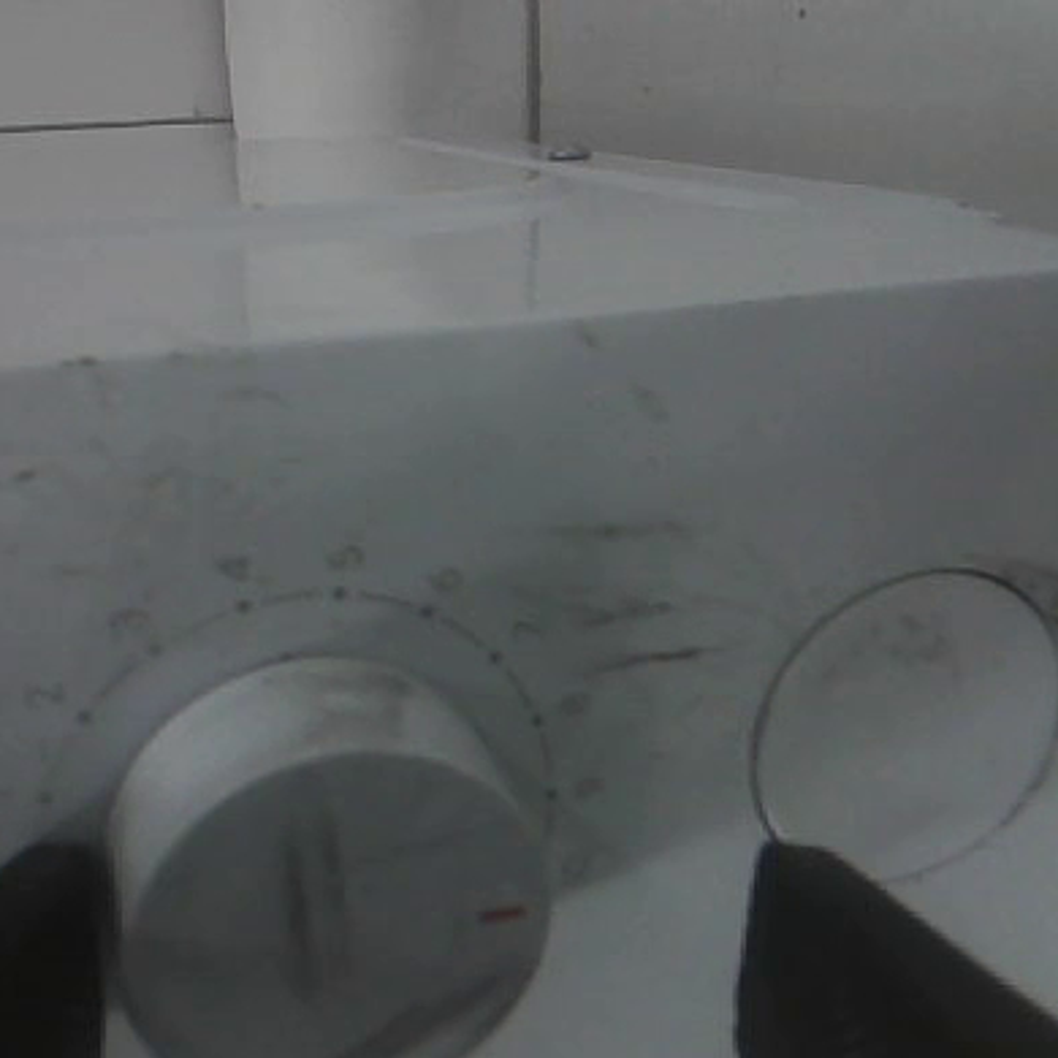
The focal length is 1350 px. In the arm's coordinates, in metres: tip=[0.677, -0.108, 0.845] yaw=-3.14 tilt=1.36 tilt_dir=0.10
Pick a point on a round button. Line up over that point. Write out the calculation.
Round button: pixel (899, 717)
Where the gripper would land: (411, 952)
Error right in the image ≈ -0.012 m, after correcting for the viewing angle (in raw pixels, the point is right of the landing spot)
Error up in the image ≈ 0.011 m
Image right, in the arm's axes = (cos(yaw), sin(yaw)) = (cos(-3.14), sin(-3.14)) = (-1.000, -0.002)
Image up, in the arm's axes = (-sin(yaw), cos(yaw)) = (0.002, -1.000)
Move = error right × image right + error up × image up = -0.012 × (-1.000, -0.002) + 0.011 × (0.002, -1.000) = (0.012, -0.011) m
Goal = tip + move = (0.677, -0.108) + (0.012, -0.011) = (0.689, -0.119) m
Distance to move = √(0.012² + (-0.011)²) = 0.016 m
Lined up already (within 0.02 m)? 0.016 < 0.02, so yes
